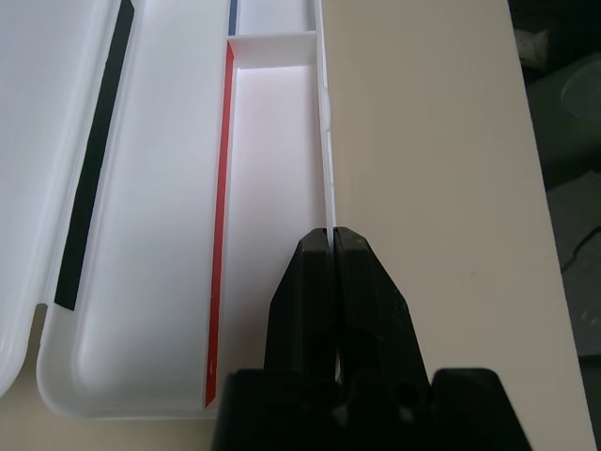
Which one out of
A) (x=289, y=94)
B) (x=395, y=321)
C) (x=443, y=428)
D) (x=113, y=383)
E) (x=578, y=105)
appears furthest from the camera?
(x=578, y=105)

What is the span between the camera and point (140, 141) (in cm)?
14.0

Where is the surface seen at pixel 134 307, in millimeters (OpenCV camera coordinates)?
(-56, 27, 121)

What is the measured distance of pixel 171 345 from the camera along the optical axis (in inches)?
4.60

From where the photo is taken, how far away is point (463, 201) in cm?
14.2

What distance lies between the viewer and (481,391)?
6.1cm

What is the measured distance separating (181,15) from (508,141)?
15.2 centimetres

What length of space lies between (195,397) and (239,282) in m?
0.038

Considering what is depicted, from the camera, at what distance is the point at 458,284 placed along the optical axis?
13.1 centimetres

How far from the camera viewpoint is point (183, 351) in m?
0.116

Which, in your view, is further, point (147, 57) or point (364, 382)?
point (147, 57)

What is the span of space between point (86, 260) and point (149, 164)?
0.133ft

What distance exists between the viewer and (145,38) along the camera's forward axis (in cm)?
15.7

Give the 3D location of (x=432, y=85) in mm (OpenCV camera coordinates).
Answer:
(56, -61, 160)

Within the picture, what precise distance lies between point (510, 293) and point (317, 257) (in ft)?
0.253

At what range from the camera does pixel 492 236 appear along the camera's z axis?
0.449 ft

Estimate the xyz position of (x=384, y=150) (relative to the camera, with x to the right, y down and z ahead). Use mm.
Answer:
(33, -31, 150)

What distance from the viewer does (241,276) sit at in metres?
0.126

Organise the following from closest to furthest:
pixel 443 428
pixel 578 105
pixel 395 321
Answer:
1. pixel 443 428
2. pixel 395 321
3. pixel 578 105

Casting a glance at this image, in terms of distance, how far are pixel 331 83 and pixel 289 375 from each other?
0.439ft

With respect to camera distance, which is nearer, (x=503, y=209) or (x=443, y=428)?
(x=443, y=428)

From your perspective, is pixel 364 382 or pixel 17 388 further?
pixel 17 388
